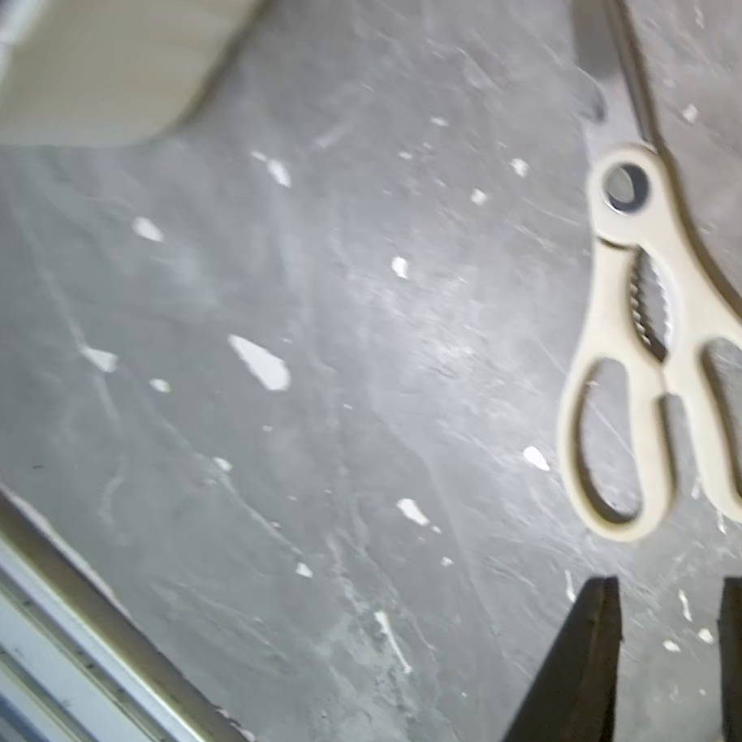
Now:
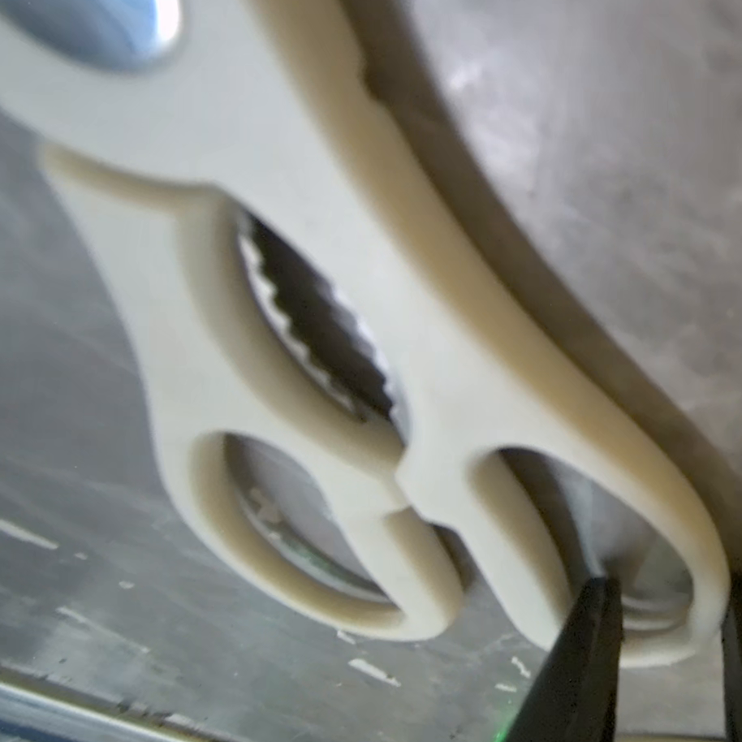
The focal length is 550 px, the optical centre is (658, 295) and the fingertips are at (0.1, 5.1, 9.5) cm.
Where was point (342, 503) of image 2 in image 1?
[637, 394]
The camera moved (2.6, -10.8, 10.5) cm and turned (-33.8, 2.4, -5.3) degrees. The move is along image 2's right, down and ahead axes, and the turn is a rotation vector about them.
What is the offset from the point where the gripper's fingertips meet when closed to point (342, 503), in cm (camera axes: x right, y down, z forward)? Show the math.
In image 1: (637, 394)
Lens distortion: small
Corrected for the turn = (637, 394) rotated by (33.8, -2.4, 5.3) degrees = (617, 51)
Shift in y = 51 - 503 = -452 px
Pixels from centre = 51 - 295 = -244 px
Depth = (focal length * move down - pixels from centre * move ahead) / shift = (550 * (-10.8) - (-244) * 10.5) / (-452) = (-5940 - (-2562)) / (-452) = -3378 / (-452) = 7.5 cm
Right of the camera = (x - centre x) * depth / focal length = (342 - 658) * 7.5 / 550 = -4.3 cm
Down from the camera = (y - centre y) * depth / focal length = (503 - 295) * 7.5 / 550 = 2.8 cm
From the fingertips = (right, down, depth) - fingertips = (-4.3, 2.8, 7.5) - (0.1, 5.1, 9.5) = (-4.4, -2.3, -2.0) cm
Would closing now pinch that exact spot? no
